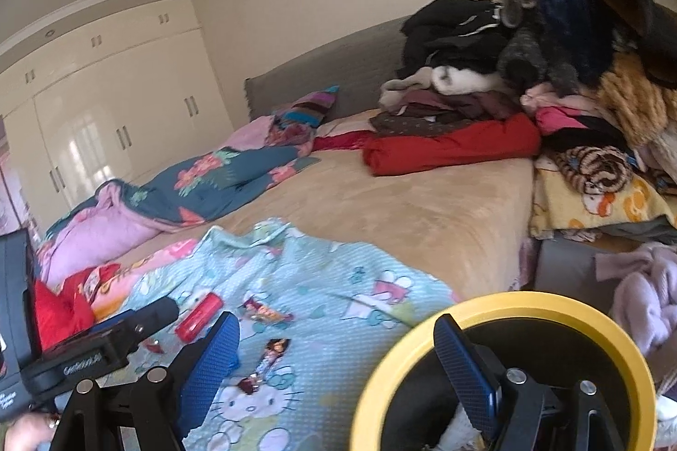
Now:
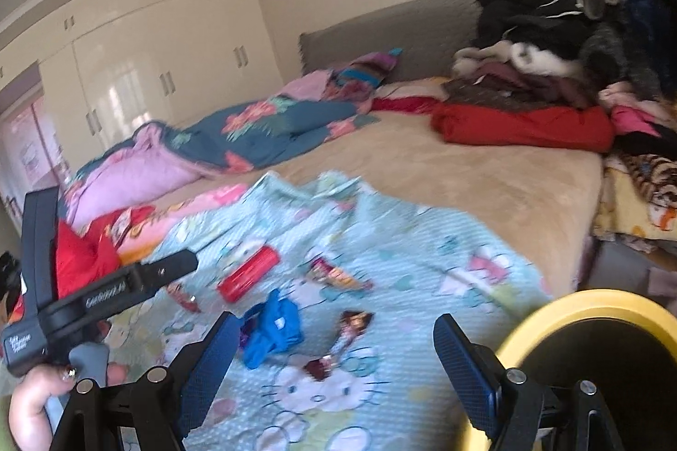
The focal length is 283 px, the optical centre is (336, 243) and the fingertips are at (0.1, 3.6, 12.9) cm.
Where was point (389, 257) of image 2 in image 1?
[306, 291]
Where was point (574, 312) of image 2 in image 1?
[463, 319]
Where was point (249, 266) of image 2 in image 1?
[198, 311]
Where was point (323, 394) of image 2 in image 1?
[255, 405]
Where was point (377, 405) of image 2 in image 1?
[294, 410]
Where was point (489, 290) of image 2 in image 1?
[389, 310]
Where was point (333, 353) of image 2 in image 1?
[258, 372]
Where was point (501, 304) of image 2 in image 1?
[400, 320]
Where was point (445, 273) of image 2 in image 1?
[351, 299]
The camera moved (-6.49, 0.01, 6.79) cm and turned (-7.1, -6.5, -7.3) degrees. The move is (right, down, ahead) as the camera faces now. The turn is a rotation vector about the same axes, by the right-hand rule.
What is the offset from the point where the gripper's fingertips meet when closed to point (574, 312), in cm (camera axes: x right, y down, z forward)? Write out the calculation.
In image 1: (463, 319)
Lens distortion: too large to triangulate
Depth by eye ≈ 18.1 cm
Right of the camera ≈ 21.3 cm
Down from the camera ≈ 6.2 cm
From the fingertips = (right, down, depth) − fingertips = (21.3, 6.2, 18.1) − (0.1, 3.6, 12.9) = (21.2, 2.6, 5.2) cm
Would the fingertips close on that exact spot? no
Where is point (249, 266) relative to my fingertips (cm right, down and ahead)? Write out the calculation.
In image 1: (198, 311)
Lens distortion: too large to triangulate
Depth by eye ≈ 36.5 cm
Right of the camera ≈ -11.7 cm
Down from the camera ≈ 3.1 cm
From the fingertips = (right, down, depth) − fingertips = (-11.7, 3.1, 36.5) − (0.1, 3.6, 12.9) = (-11.8, -0.5, 23.6) cm
Would the fingertips close on that exact spot? no
